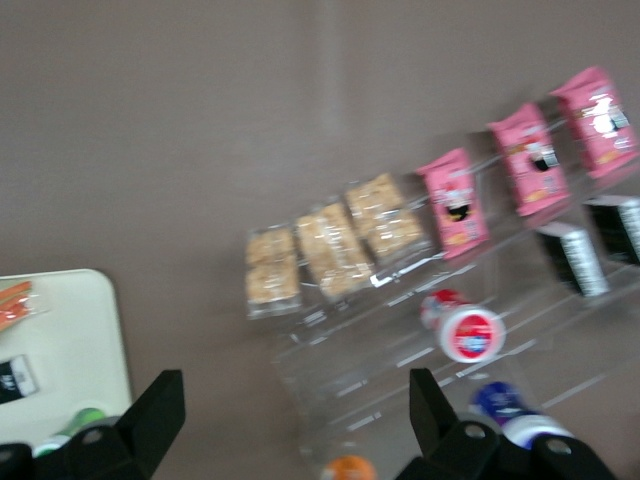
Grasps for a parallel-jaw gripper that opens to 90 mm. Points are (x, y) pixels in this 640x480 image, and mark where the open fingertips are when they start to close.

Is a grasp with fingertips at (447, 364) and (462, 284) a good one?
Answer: Yes

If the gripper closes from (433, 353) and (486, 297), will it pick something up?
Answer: Yes

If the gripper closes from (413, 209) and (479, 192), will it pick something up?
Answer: Yes

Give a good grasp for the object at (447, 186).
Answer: [[417, 220], [478, 195]]

